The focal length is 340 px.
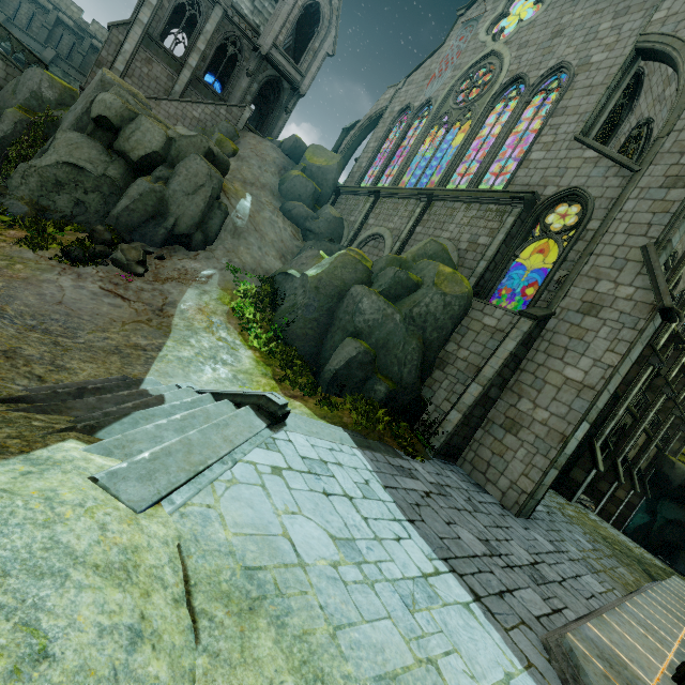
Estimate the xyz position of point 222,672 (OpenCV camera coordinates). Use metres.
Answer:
(-0.88, 2.41, 2.50)

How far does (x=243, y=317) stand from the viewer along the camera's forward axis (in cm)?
1349

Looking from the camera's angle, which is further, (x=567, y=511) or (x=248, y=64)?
(x=248, y=64)

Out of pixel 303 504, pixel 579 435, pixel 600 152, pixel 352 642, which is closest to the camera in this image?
pixel 352 642

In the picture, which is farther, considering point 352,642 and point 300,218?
point 300,218

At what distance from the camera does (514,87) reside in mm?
18094

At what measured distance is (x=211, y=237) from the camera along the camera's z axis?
15.2m

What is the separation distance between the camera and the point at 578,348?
1109 centimetres

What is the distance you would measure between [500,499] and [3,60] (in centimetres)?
3220

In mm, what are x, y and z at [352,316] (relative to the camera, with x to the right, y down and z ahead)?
(374, -964, 12586)

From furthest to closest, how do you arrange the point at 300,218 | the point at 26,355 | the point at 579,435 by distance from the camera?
the point at 300,218, the point at 579,435, the point at 26,355

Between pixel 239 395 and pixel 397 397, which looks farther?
pixel 397 397

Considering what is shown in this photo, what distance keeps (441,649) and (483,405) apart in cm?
902

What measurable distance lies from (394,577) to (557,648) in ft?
9.07

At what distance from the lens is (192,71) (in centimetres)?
2478

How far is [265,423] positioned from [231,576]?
3.50 meters

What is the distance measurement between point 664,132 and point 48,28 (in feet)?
163

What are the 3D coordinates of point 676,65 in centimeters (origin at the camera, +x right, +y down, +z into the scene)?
(1205, -997, 1234)

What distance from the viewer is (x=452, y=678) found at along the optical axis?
359cm

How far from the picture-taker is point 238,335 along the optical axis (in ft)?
40.7

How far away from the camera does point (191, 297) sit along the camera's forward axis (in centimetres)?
1270

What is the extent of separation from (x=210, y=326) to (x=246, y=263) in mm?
5092

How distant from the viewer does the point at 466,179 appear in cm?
3284
